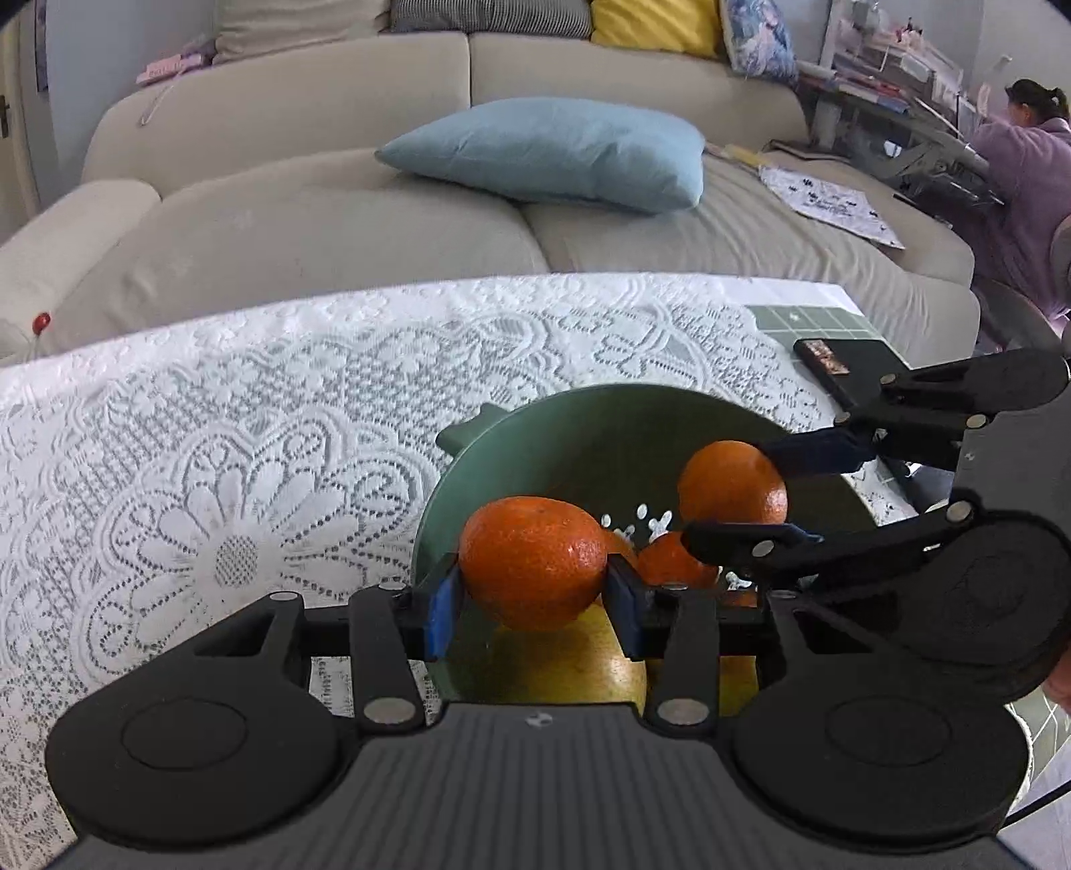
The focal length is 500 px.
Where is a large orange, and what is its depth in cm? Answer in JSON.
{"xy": [533, 557], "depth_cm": 13.2}
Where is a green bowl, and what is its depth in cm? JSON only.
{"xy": [611, 448], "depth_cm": 24.3}
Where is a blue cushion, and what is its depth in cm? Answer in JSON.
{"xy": [529, 149], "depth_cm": 56.6}
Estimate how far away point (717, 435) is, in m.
0.236
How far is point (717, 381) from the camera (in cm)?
38.0
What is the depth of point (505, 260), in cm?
52.8
